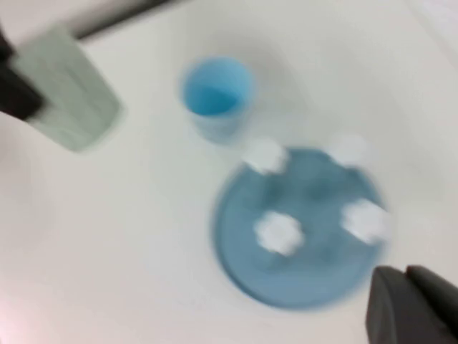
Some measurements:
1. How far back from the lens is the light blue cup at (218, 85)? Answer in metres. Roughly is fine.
0.50 metres.
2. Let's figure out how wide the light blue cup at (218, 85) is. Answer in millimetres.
70 millimetres.
